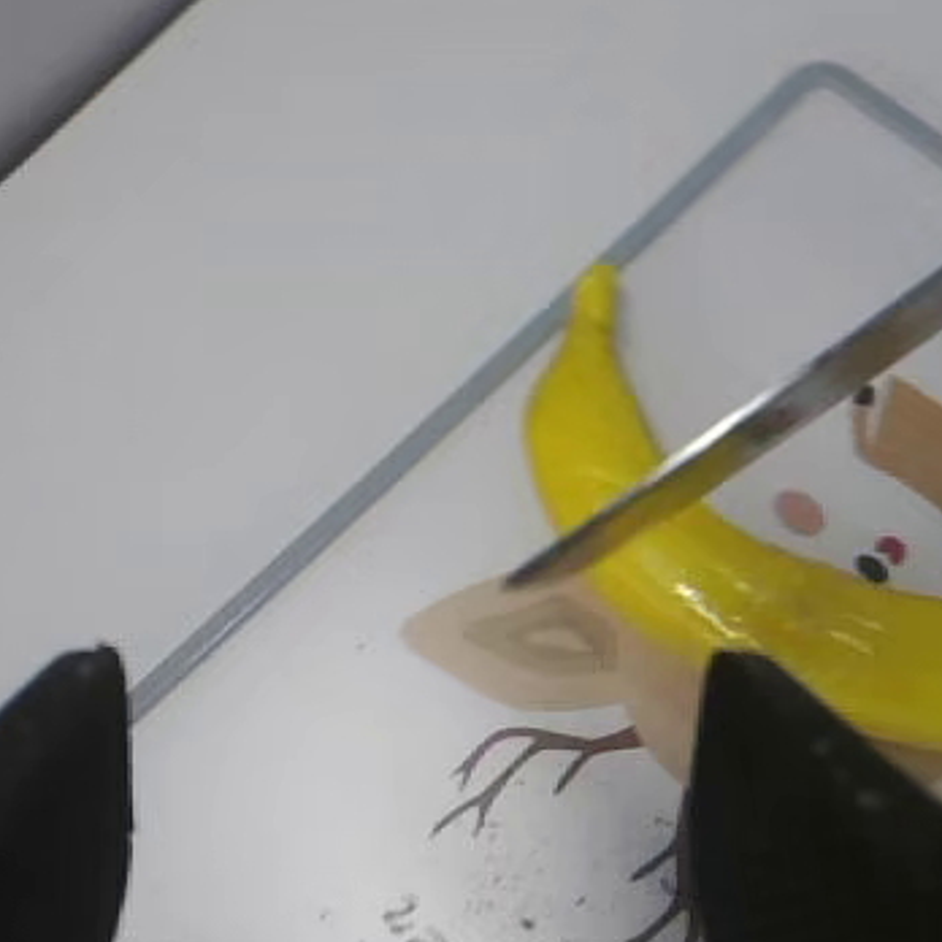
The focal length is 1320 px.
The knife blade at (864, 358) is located 27.4 cm from the end effector's fingertips.
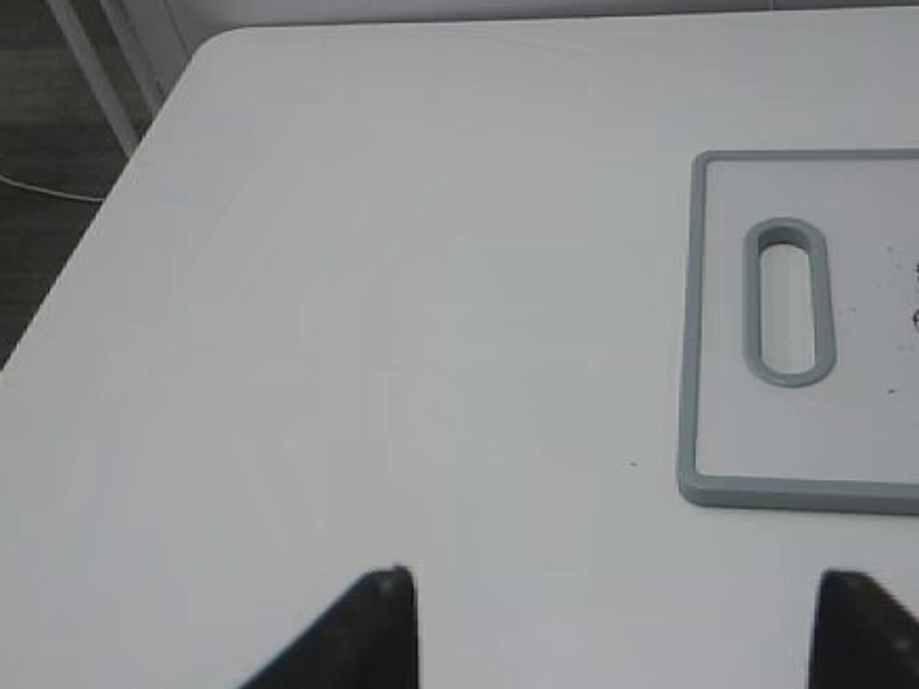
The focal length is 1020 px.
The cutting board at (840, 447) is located 31.9 cm from the end effector's fingertips.
